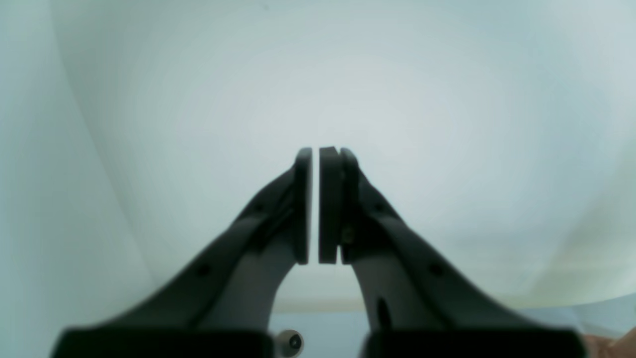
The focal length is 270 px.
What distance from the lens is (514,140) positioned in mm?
557

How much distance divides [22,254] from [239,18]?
1.940 ft

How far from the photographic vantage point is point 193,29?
518mm

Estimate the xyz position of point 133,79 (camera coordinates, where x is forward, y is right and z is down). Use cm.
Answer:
(56.1, -39.7, -21.5)

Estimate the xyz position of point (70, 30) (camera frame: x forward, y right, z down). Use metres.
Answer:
(0.529, -0.507, -0.304)

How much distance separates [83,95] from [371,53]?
0.619 meters

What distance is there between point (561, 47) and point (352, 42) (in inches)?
15.02

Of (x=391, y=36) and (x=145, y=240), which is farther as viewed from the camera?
(x=145, y=240)

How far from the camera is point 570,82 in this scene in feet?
1.664

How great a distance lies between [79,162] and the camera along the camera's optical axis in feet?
1.921

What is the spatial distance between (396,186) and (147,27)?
0.606 meters

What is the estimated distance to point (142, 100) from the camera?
57.6 centimetres

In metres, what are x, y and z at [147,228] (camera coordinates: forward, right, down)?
(0.708, -0.464, 0.123)

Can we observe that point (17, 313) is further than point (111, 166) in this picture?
No

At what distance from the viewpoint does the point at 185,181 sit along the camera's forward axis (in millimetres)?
647

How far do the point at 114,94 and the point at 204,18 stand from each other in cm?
26.4

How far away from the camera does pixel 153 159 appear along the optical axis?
62.9cm

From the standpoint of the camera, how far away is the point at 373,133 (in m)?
0.571

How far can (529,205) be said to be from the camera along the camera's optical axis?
61.2 cm

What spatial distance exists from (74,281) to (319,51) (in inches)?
27.54
